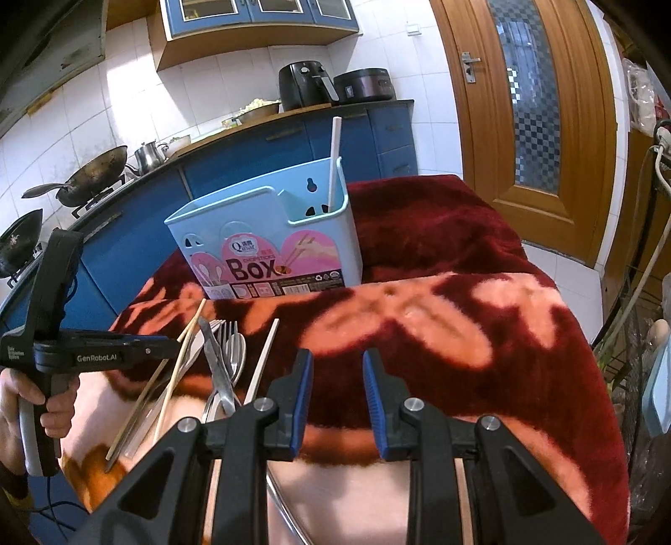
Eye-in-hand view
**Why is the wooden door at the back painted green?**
It isn't green; it's brown

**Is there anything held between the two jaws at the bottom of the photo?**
No, nothing between them

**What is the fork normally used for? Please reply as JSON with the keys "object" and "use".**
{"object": "fork", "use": "picking up and eating food"}

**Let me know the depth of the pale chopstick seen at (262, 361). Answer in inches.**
That's 7.2 inches.

